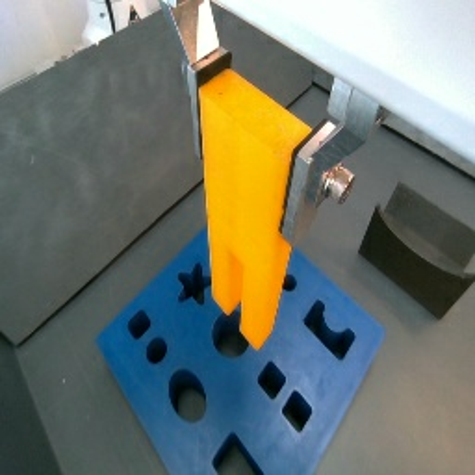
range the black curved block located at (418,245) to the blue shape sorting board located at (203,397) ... 342mm.
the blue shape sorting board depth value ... 332mm.
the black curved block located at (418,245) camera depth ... 419mm.
